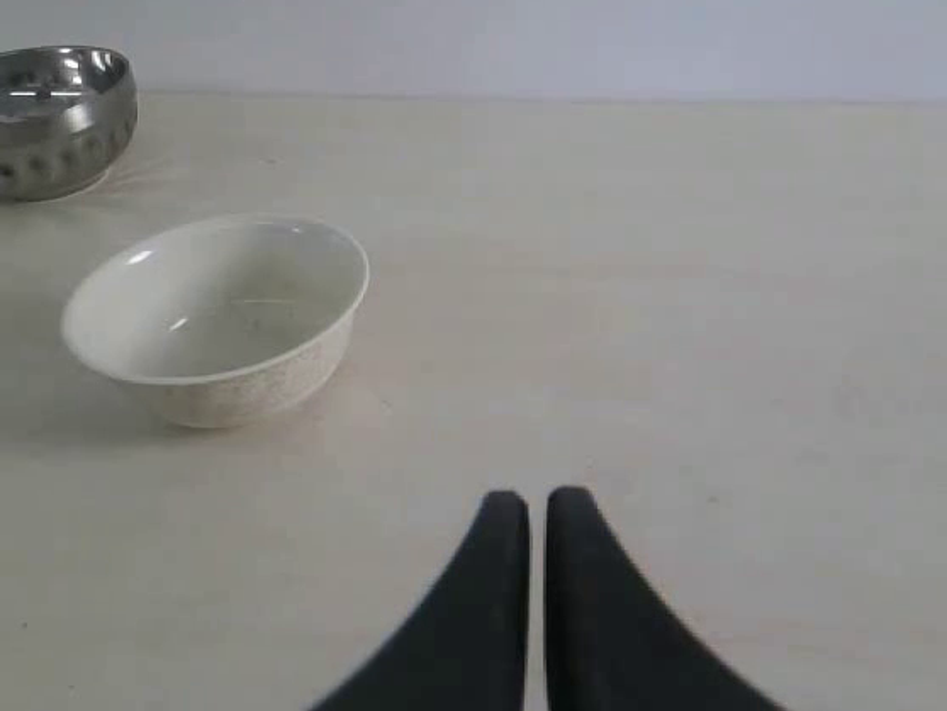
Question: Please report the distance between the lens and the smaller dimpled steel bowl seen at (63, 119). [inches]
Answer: From the viewpoint of this photo, the smaller dimpled steel bowl seen at (63, 119) is 20 in away.

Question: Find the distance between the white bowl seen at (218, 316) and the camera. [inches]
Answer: The camera is separated from the white bowl seen at (218, 316) by 17 in.

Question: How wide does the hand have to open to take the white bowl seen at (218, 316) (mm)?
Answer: The width across the white bowl seen at (218, 316) works out to 116 mm.

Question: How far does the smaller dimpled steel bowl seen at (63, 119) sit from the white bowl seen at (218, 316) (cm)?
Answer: distance from the white bowl seen at (218, 316) to the smaller dimpled steel bowl seen at (63, 119) is roughly 19 cm

